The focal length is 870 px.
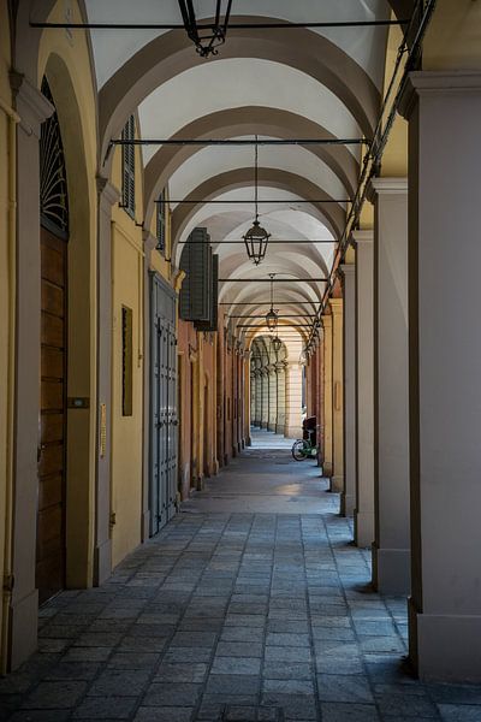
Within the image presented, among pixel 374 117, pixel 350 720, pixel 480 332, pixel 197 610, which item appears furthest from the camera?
pixel 374 117

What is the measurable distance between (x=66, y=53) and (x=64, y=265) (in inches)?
72.5

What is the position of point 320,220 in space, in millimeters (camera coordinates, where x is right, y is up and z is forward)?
(1388, 2432, 15148)

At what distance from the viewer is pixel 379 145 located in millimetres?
7707

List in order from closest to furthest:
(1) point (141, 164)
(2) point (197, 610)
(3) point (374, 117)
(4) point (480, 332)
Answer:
(4) point (480, 332) < (2) point (197, 610) < (3) point (374, 117) < (1) point (141, 164)

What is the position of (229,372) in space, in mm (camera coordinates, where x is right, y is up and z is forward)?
(-369, -369, 28172)

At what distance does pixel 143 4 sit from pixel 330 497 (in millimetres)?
10350

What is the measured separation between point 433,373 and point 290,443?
34.6 m

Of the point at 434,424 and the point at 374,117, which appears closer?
the point at 434,424

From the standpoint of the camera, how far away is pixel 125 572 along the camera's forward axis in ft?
28.7

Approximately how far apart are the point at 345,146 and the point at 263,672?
7.41 metres

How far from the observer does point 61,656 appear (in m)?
5.69

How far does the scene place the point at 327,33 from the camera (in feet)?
27.1

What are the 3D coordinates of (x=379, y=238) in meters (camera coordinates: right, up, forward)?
(1.27, 1.12, 8.00)

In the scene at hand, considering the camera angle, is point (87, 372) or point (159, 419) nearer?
point (87, 372)

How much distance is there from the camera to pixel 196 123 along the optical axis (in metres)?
11.1

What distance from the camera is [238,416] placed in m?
32.8

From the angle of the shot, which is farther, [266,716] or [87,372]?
[87,372]

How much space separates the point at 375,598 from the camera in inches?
297

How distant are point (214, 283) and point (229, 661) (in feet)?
39.2

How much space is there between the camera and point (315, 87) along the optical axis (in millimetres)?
10133

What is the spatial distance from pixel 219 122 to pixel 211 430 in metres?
11.0

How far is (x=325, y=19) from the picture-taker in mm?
7961
